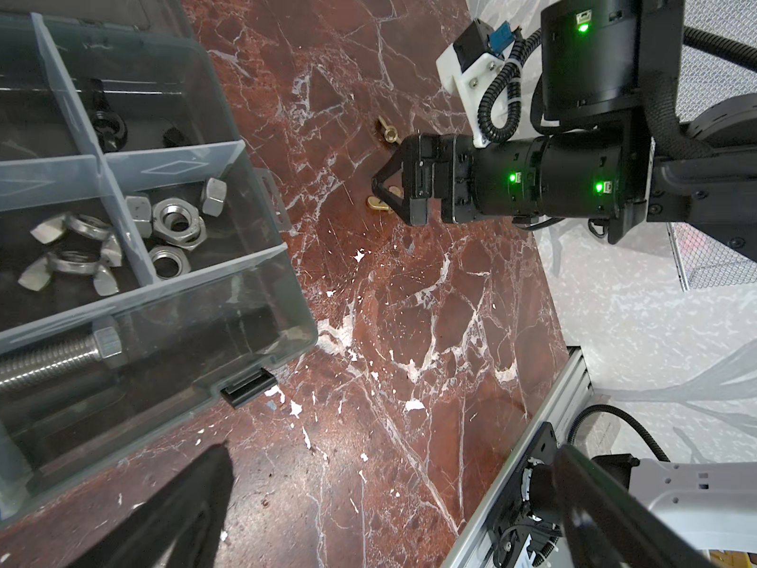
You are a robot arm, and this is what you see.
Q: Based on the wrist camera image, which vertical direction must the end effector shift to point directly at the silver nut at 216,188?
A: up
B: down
A
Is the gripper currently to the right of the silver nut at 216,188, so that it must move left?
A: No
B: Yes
B
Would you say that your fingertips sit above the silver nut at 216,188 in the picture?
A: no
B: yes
A
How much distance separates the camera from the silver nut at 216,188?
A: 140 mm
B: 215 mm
B
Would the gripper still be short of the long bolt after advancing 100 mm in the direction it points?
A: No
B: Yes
A
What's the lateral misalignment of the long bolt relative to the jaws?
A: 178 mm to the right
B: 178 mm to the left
B
